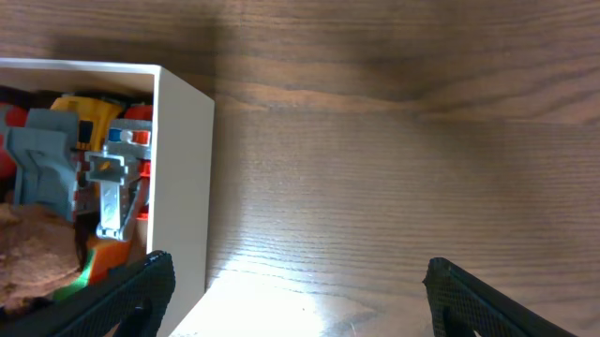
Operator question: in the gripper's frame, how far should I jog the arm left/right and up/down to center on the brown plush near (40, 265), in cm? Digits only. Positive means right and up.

[-16.6, -6.7]

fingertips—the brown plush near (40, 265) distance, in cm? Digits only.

19.5

